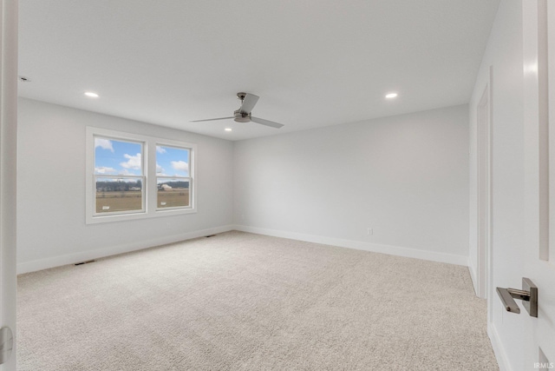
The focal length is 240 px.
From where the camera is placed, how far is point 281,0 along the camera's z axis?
1658 millimetres

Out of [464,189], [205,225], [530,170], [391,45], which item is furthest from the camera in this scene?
[205,225]

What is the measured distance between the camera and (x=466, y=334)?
2057 millimetres

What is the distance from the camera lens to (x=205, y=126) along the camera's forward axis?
5.05m

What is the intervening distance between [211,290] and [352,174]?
3.31 meters

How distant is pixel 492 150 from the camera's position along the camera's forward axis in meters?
1.87

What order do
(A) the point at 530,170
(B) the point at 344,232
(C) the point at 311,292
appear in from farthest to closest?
(B) the point at 344,232 > (C) the point at 311,292 > (A) the point at 530,170

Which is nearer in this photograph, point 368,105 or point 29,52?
point 29,52

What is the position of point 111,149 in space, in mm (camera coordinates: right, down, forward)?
(-3071, -658, 4512)

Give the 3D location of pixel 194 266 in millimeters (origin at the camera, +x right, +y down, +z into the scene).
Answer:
(-1285, 1251, 3785)

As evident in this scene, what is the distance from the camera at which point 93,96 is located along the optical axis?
340 cm

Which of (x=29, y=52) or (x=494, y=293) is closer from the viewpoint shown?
(x=494, y=293)

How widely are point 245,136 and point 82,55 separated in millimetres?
3963

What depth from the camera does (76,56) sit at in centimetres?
234

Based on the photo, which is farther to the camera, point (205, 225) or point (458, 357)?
point (205, 225)

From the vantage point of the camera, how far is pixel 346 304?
2592mm

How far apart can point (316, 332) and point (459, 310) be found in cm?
153

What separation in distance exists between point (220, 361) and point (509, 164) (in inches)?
90.1

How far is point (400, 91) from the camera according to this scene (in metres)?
3.26

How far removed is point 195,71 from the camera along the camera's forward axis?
8.78 feet

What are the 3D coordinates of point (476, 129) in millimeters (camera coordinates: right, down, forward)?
(2220, -619, 2721)

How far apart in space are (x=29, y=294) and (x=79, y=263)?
3.62ft

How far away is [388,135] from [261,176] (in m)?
3.09
